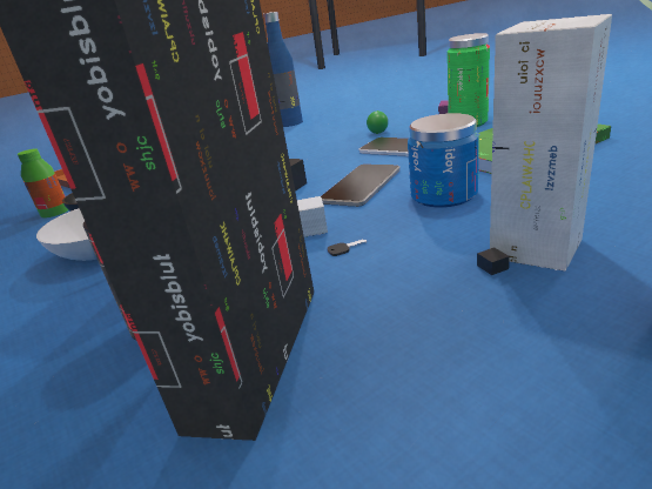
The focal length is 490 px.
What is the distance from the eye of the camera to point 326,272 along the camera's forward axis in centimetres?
52.4

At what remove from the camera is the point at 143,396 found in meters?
0.39

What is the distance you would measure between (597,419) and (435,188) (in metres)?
0.36

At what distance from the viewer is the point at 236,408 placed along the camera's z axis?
0.32 m

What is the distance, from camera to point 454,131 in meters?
0.58

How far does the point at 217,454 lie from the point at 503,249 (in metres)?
0.33

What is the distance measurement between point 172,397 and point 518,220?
0.34m

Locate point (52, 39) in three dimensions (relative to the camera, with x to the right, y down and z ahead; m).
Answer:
(-0.120, -0.089, 0.224)

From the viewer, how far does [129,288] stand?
0.28 metres

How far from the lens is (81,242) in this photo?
591 mm

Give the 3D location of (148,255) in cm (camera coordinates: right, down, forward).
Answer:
(-9.7, 0.7, 27.0)

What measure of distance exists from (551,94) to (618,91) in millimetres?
757

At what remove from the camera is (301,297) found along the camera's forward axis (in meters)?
0.45

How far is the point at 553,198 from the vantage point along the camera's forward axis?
0.43 metres

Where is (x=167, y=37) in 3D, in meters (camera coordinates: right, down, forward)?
(-0.078, -0.101, 0.249)

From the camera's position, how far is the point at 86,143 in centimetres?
24.6
